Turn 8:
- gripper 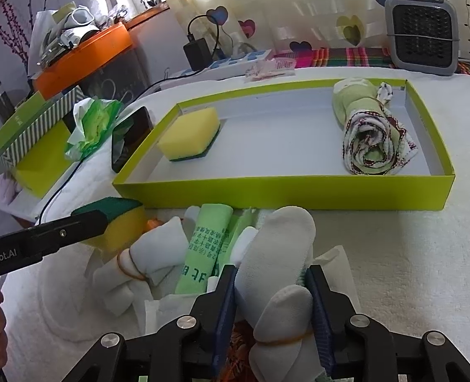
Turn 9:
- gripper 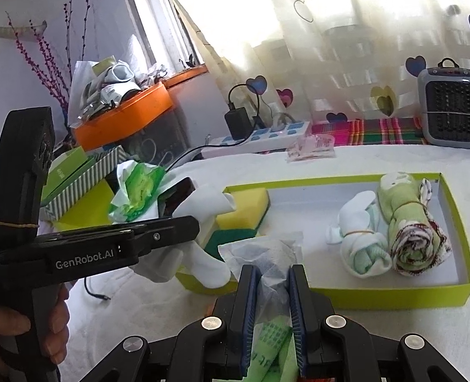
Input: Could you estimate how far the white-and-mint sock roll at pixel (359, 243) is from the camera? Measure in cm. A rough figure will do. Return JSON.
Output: {"result_cm": 19}
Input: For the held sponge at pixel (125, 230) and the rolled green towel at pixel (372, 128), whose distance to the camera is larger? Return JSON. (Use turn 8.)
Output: {"result": "held sponge"}
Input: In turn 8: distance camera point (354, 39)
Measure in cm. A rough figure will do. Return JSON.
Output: {"result_cm": 42}
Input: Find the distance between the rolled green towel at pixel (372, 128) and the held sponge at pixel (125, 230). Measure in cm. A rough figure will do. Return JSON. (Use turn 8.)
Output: {"result_cm": 19}
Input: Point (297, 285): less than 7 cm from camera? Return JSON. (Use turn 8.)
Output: {"result": false}
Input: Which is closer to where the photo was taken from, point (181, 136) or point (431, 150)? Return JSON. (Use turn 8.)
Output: {"result": "point (431, 150)"}
